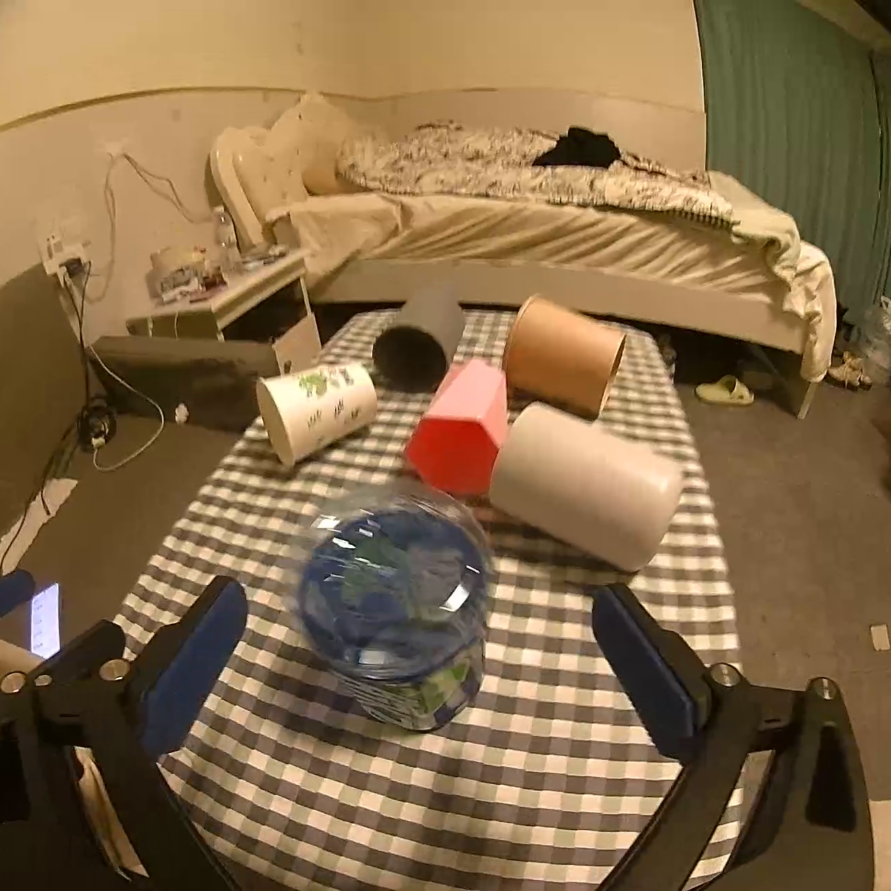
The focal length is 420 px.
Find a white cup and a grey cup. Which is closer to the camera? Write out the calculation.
White cup: pixel (316, 406), depth ≈ 29.6 cm
Grey cup: pixel (415, 347), depth ≈ 36.2 cm
Depths: 29.6 < 36.2
Closer to the camera: white cup
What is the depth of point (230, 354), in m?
0.69
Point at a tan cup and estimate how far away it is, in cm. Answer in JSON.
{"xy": [564, 357], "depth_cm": 31.0}
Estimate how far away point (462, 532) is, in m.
0.14
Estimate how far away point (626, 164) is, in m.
1.33
